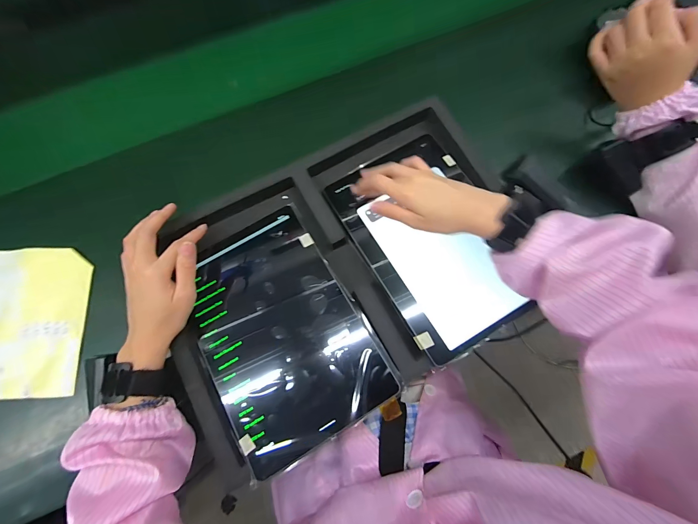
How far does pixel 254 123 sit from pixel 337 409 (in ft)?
1.484

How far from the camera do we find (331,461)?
43.1cm

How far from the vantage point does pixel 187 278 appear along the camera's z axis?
31.6 centimetres

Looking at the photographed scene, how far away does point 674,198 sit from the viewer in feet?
1.209

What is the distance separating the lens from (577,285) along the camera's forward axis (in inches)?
11.10

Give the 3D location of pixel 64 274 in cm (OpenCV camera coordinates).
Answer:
(-34.6, 1.5, 37.9)

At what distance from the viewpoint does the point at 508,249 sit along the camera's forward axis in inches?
11.77

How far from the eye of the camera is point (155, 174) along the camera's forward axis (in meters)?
0.427

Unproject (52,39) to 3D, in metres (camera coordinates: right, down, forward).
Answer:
(-0.624, -0.469, 0.657)

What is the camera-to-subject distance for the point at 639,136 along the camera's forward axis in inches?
15.16

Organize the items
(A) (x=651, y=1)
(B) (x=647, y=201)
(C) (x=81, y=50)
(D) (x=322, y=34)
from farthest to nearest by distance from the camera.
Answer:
(C) (x=81, y=50)
(D) (x=322, y=34)
(B) (x=647, y=201)
(A) (x=651, y=1)

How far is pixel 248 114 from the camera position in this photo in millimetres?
508

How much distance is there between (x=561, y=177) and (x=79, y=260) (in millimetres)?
656

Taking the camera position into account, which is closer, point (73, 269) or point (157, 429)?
point (157, 429)

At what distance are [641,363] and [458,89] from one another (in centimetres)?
42.5

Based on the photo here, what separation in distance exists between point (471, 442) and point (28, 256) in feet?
1.993

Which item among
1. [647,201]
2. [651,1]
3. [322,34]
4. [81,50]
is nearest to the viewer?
[651,1]

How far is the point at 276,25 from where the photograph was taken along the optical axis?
1.574ft

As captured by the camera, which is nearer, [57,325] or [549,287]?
[549,287]

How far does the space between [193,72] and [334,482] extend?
1.973ft

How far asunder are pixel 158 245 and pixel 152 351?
0.350ft

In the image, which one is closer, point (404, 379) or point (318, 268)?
point (404, 379)

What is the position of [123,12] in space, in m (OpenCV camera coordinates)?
(-0.545, -0.601, 0.752)
